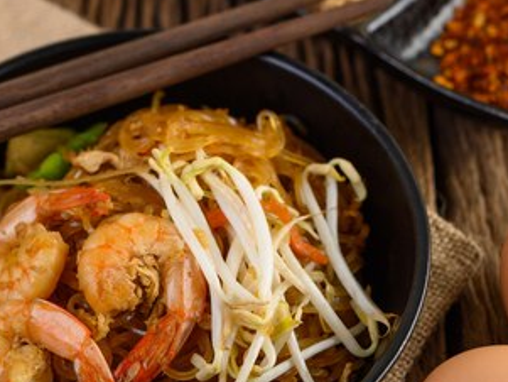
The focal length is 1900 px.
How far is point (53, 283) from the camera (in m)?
0.569
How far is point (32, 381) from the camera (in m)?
0.560
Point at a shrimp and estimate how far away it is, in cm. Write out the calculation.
Pixel: (139, 279)
Edges: (124, 213), (166, 367)
Apparent size = √((166 − 124)² + (367 − 213)²) = 160 px
True size ≈ 4.8 cm
Depth = focal length × true size ÷ apparent size = 1900 × 4.8 ÷ 160 = 57.0 cm
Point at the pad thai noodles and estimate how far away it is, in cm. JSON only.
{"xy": [154, 293], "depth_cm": 57.0}
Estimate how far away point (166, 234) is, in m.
0.575
